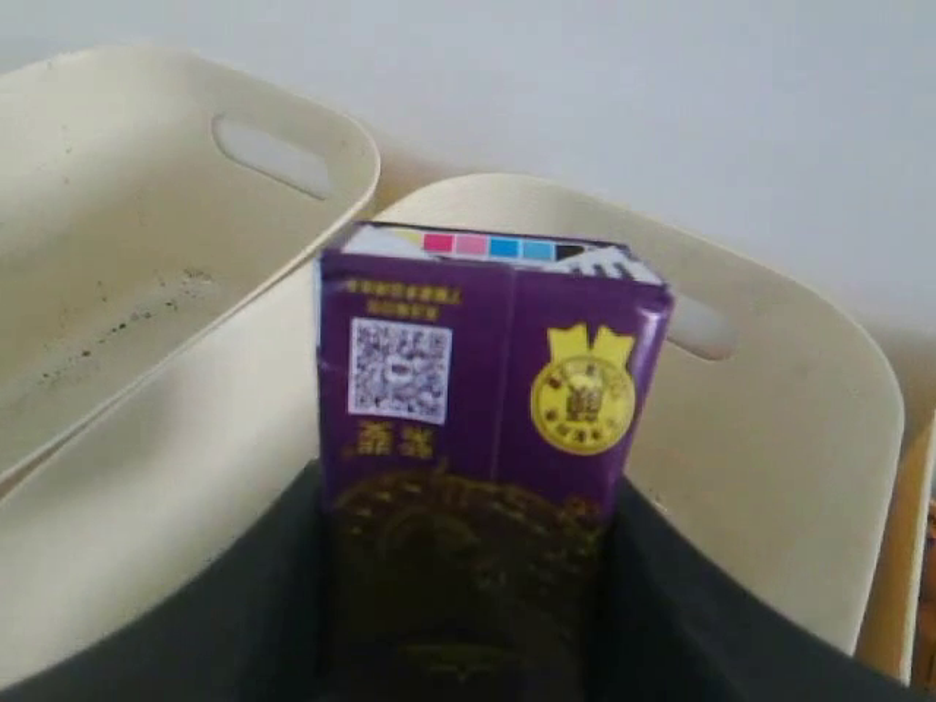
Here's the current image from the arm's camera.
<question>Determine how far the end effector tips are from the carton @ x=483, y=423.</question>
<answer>40 mm in a straight line.</answer>
